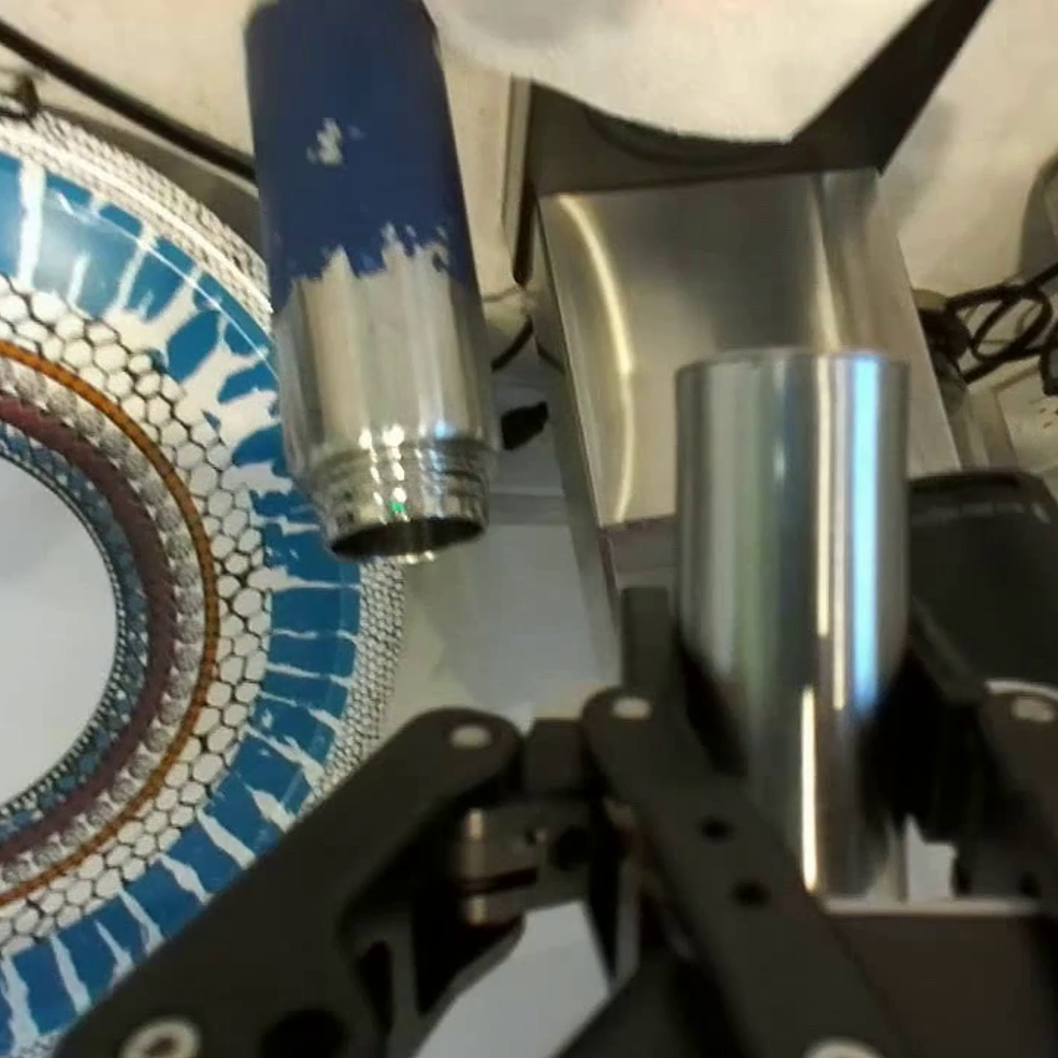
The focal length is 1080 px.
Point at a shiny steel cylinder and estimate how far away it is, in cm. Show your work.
Location: (791, 416)
Endpoints: (681, 623), (905, 623)
Size in pixels = 905 - 681 = 224 px
Actual size ≈ 2.9 cm
Depth = focal length * actual size / size in pixels = 1080 * 2.9 / 224 = 14.0 cm
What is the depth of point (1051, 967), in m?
0.086
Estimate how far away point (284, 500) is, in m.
0.502
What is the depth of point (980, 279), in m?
0.722
